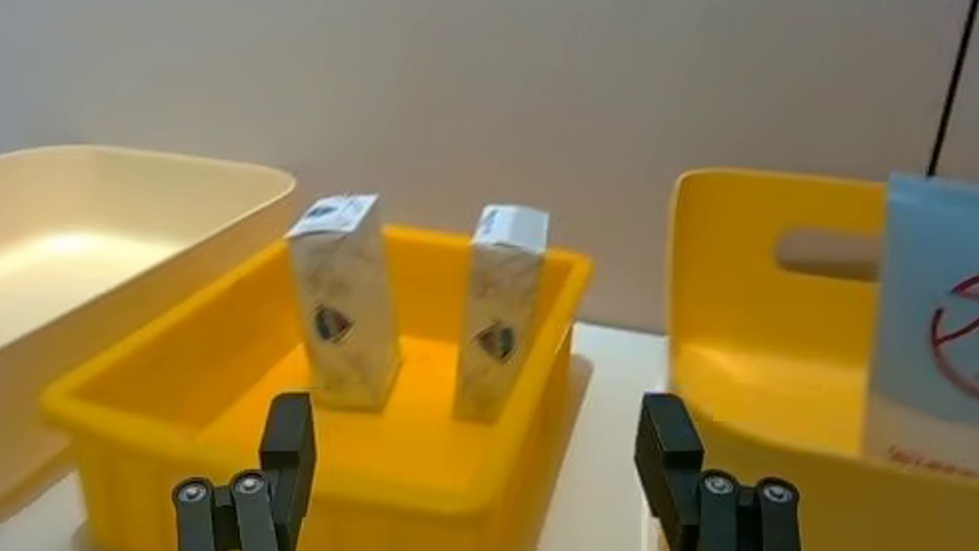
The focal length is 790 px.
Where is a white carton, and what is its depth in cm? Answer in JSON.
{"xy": [334, 242], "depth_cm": 37.6}
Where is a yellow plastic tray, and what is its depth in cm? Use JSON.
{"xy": [428, 496], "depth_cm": 24.6}
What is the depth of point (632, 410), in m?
0.43
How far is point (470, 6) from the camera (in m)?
0.49
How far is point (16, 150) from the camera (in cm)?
66.1
